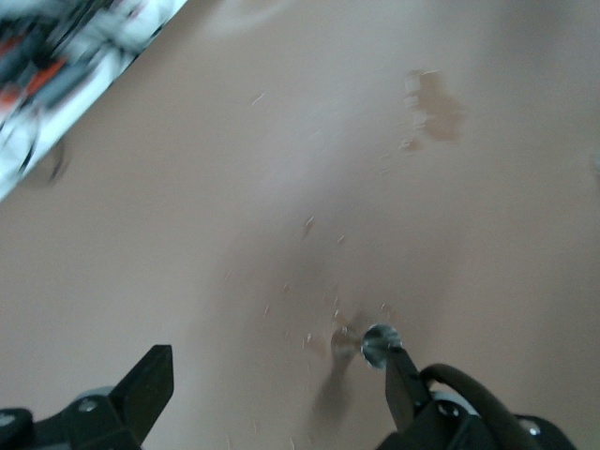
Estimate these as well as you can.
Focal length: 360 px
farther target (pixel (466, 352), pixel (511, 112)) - pixel (511, 112)
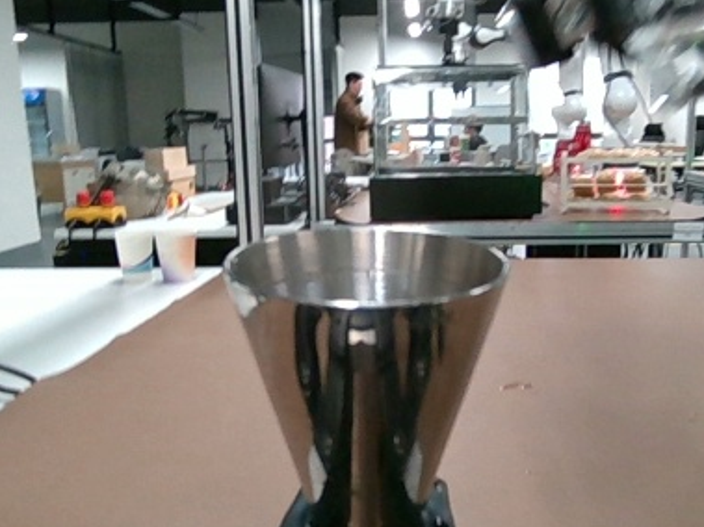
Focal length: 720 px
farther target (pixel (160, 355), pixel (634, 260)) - pixel (634, 260)
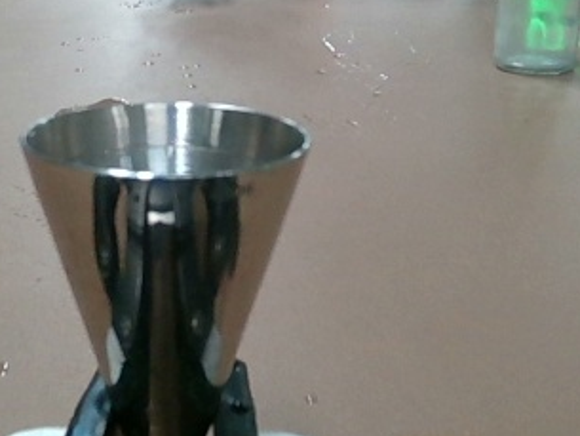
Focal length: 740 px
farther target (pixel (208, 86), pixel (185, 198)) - pixel (208, 86)
